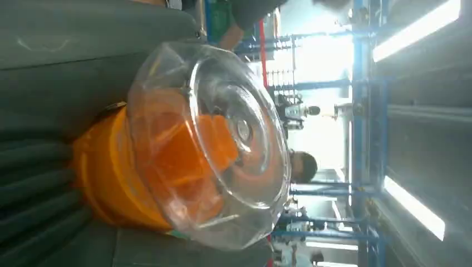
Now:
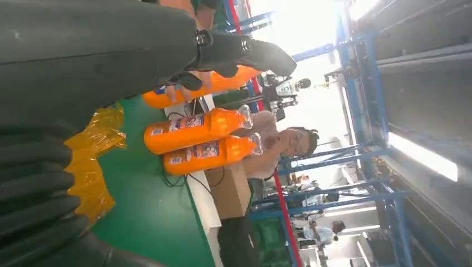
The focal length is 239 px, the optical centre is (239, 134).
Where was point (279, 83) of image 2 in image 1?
[289, 105]
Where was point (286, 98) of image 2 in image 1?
[293, 120]
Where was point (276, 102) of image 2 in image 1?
[282, 122]
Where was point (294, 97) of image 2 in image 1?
[301, 121]
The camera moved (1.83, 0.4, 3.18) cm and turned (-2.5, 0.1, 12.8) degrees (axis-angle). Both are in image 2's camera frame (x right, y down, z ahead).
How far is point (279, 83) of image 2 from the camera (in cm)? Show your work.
Match in image 1: (289, 105)
Lens distortion: small
Corrected for the turn = (289, 105) rotated by (2.5, -0.1, -12.8) degrees = (280, 84)
Shift in x = 280 - 279 = 1 px, too small to triangulate
Estimated depth ≈ 309.7 cm
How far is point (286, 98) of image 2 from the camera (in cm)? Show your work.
Match in image 1: (293, 120)
Lens distortion: small
Corrected for the turn = (293, 120) rotated by (2.5, -0.1, -12.8) degrees = (287, 98)
Shift in x = 287 - 286 = 1 px, too small to triangulate
Estimated depth ≈ 310.2 cm
